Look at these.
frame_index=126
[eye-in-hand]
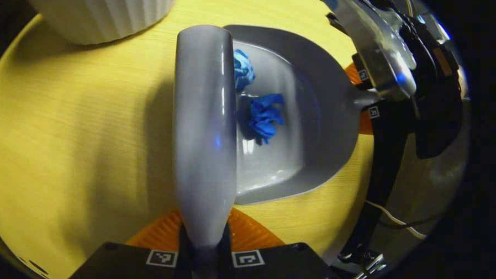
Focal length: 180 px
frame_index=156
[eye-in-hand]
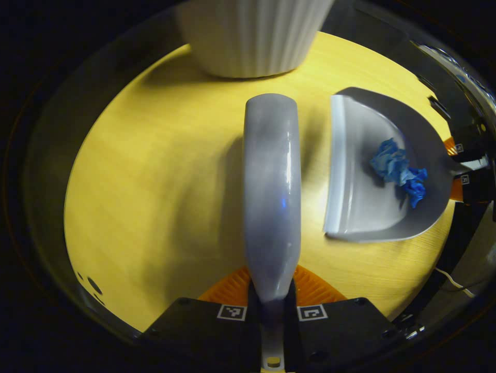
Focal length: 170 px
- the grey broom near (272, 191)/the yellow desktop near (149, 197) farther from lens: The yellow desktop
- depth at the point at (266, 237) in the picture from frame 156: 8.4 cm
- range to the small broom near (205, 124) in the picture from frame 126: 8.5 cm
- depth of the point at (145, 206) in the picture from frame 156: 17.0 cm
